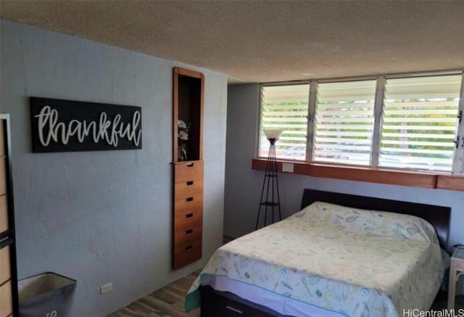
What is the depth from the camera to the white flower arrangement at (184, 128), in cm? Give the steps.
Edges: (183, 120), (183, 140)
Real size across the view ≈ 21.9 cm
Size in the image = 140 − 120 = 20 px
Focal length ≈ 320 px
Distance from the camera = focal length × real size / size in the image = 320 × 21.9 / 20 = 350.4 cm
